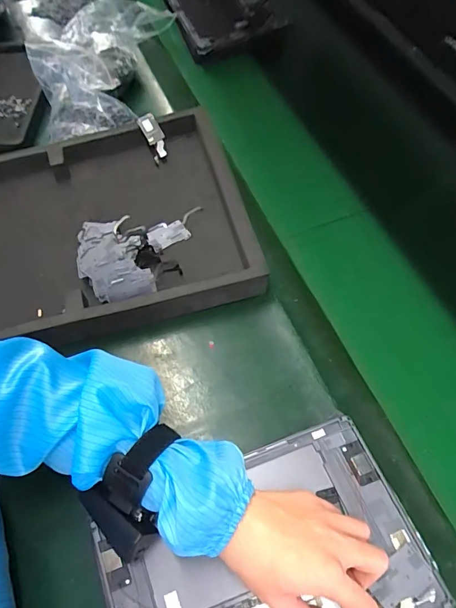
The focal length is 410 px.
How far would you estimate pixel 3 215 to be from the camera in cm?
53.2

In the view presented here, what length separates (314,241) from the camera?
0.545 metres

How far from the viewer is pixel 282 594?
26.2 centimetres

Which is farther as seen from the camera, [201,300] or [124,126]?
[124,126]

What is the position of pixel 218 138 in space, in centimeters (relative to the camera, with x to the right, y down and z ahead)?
(-1.6, -21.7, 59.3)

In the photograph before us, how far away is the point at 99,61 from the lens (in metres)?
0.604

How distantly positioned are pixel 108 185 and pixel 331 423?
0.418 meters

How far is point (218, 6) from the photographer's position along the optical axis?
0.811 m

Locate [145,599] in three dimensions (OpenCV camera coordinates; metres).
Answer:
(-0.068, 0.243, 0.298)

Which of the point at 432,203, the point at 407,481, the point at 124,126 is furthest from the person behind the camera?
the point at 432,203

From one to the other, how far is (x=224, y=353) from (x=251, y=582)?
234 mm

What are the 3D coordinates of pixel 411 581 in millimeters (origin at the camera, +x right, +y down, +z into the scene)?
(144, 219, 304)

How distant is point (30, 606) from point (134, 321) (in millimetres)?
291

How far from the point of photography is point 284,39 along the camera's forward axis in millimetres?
769

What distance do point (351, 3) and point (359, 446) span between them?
2.289 ft

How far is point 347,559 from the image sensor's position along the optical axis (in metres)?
0.275

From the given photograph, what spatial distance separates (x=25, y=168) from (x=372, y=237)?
469 millimetres

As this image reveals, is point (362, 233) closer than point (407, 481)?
No

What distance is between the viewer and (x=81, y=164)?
57.2 centimetres

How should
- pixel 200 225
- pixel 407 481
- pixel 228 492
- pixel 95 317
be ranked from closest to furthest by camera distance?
pixel 228 492 → pixel 407 481 → pixel 95 317 → pixel 200 225

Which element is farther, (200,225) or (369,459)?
(200,225)

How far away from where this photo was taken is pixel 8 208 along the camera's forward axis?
542 millimetres

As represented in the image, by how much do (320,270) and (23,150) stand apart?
1.376 ft
